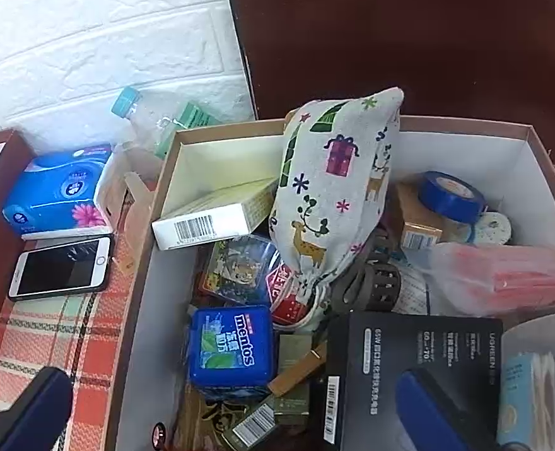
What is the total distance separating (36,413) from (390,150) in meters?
0.227

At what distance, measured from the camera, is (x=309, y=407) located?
0.723 feet

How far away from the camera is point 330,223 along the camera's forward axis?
23.2 centimetres

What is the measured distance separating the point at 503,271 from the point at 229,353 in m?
0.174

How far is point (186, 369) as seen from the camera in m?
0.285

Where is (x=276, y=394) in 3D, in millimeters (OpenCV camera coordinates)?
(1, 105, 225)

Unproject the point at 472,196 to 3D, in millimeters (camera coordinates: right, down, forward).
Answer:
(165, -27, 299)

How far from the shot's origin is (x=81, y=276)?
364 millimetres

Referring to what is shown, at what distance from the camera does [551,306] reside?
18.7cm

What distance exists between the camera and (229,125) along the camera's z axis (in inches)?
11.58

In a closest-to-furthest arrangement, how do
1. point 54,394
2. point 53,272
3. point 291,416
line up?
point 54,394 → point 291,416 → point 53,272

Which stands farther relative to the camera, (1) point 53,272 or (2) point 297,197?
(1) point 53,272

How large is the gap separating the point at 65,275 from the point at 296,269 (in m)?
0.263

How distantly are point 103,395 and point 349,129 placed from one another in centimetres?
29.1

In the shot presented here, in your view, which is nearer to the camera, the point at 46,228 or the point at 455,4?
the point at 455,4

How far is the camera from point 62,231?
0.388 m

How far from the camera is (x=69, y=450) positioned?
261 mm

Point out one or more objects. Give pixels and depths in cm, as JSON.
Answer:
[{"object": "open cardboard box", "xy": [141, 327], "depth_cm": 22.4}, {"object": "reindeer-print pouch", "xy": [330, 188], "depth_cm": 22.9}, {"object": "black charger carton", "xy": [370, 405], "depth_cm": 17.0}]
